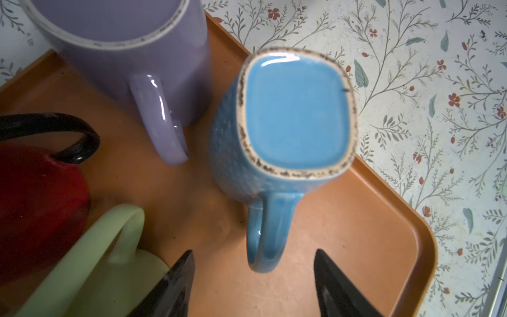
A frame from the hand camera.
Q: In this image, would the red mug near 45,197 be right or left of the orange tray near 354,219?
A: left
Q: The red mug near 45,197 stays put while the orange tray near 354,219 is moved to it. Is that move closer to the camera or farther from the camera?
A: closer
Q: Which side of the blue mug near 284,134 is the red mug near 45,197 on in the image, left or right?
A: left
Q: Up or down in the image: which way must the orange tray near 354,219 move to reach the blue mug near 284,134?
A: up
